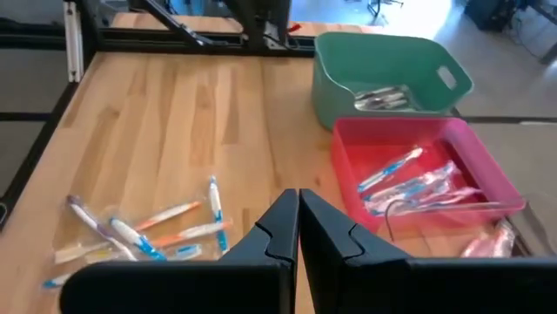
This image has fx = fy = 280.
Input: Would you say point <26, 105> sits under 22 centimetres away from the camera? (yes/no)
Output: No
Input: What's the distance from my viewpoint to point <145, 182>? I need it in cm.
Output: 44.0 centimetres
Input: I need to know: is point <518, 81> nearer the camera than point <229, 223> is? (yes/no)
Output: No
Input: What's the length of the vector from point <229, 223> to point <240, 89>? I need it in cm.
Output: 31.2 centimetres
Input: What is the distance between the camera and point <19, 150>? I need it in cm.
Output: 45.2 centimetres
